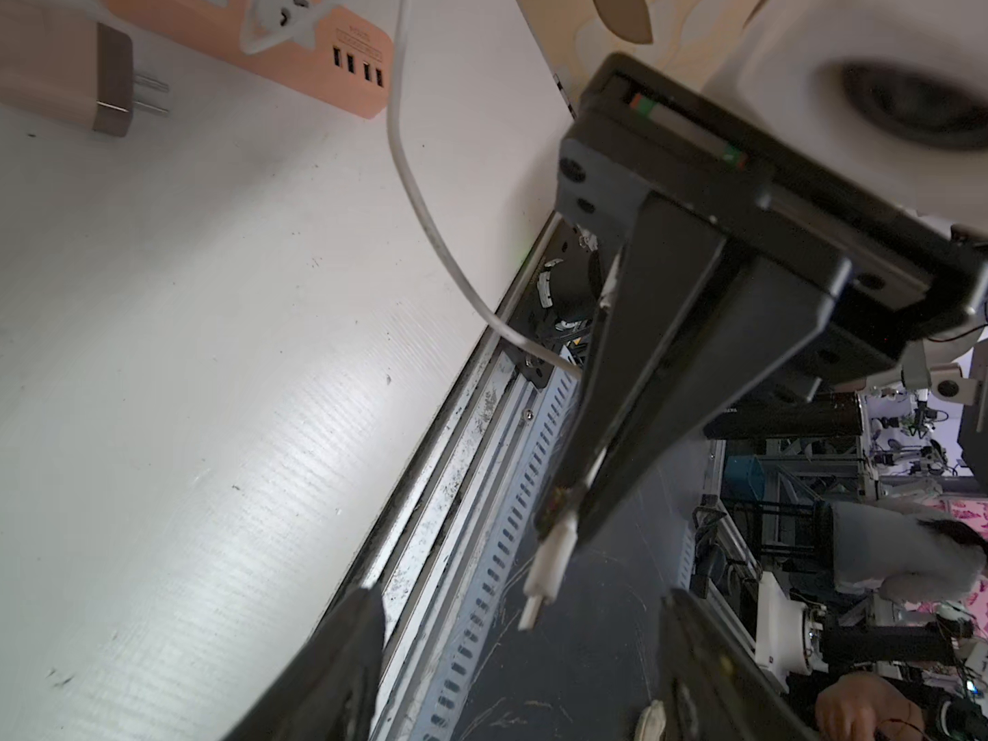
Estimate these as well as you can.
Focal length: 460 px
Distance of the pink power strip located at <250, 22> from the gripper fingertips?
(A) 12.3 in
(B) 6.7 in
(A) 12.3 in
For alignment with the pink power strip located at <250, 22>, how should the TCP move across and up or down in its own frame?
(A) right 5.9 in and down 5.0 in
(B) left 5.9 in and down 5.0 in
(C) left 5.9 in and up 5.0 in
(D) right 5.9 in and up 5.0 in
(C) left 5.9 in and up 5.0 in
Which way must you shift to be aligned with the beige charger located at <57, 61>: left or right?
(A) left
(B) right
(A) left
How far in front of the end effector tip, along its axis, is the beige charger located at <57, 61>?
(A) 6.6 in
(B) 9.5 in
(A) 6.6 in
